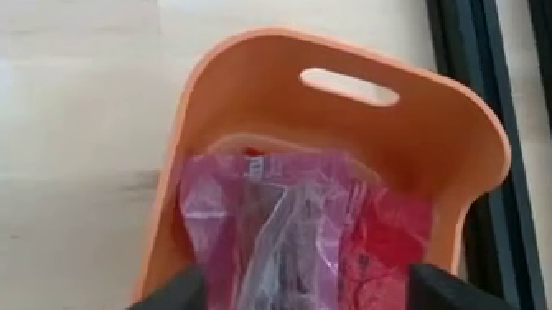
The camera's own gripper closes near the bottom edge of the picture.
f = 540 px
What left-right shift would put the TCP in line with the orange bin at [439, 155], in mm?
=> right: 48
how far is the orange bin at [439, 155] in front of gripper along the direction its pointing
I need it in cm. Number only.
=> 8.5
